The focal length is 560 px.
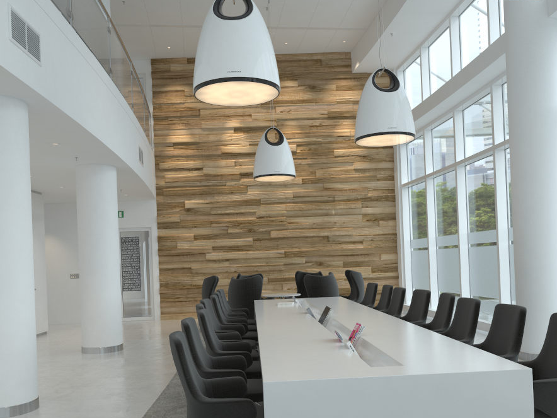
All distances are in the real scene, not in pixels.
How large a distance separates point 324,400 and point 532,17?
6175 mm

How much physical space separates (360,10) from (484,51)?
4.09 metres

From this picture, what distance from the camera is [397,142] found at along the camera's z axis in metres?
8.42

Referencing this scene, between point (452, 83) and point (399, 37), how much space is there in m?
2.67

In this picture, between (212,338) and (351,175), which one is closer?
(212,338)

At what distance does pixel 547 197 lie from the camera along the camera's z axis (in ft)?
22.9

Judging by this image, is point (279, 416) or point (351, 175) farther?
point (351, 175)

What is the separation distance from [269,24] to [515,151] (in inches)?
290

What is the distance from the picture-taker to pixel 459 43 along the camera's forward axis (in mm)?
11333

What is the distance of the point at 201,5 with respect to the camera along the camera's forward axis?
11875 millimetres

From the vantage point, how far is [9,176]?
5.46 metres

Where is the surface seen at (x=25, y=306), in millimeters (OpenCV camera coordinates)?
(-2496, 962, 5444)

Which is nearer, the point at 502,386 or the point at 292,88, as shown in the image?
the point at 502,386

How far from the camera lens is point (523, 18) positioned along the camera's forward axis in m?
7.27

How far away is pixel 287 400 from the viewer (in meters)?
2.96

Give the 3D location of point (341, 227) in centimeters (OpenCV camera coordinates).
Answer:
(161, 49, 1439)

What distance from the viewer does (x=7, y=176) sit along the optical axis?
5.45m

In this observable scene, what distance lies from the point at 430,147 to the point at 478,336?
4952 mm

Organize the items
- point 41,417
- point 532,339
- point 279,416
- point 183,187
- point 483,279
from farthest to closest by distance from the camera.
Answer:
1. point 183,187
2. point 483,279
3. point 532,339
4. point 41,417
5. point 279,416

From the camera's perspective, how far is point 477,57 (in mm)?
9293

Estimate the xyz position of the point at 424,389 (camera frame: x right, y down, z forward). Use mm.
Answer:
(807, 994, 3007)

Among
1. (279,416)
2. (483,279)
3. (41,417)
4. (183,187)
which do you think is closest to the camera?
(279,416)

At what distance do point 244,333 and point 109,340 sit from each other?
3270 mm
